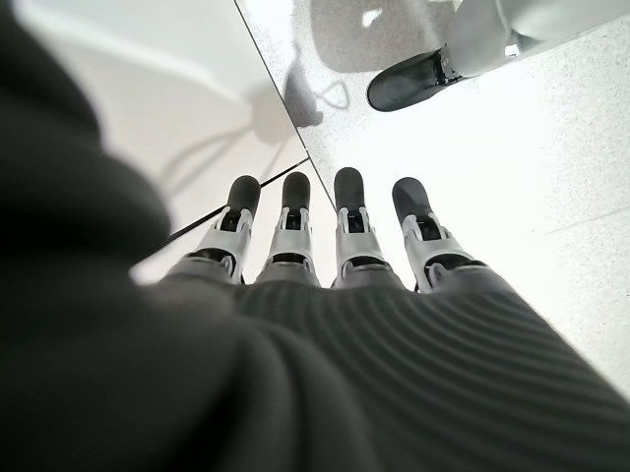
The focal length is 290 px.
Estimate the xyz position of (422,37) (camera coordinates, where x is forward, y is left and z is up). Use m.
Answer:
(0.362, -0.164, 0.247)

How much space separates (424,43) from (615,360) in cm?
56.0

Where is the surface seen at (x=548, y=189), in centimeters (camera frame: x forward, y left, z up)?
(38.9, -34.5, 6.5)

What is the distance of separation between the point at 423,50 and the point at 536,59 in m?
0.134

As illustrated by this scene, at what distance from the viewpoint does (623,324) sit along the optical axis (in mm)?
423

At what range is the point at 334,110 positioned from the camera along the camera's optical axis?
0.412 metres

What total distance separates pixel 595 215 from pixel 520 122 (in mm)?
164

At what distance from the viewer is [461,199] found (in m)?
0.420

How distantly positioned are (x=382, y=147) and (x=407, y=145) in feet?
0.108

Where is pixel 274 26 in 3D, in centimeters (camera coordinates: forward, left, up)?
(38.9, 2.1, 28.1)

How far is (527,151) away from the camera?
381 millimetres

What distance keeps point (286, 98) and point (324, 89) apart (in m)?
0.053

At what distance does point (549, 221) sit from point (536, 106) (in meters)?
0.156

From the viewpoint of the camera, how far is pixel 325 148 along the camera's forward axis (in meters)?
0.429

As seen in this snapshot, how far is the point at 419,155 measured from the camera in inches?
16.24

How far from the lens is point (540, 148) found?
0.376 metres

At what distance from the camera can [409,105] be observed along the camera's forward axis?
390 mm

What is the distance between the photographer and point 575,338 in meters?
0.454
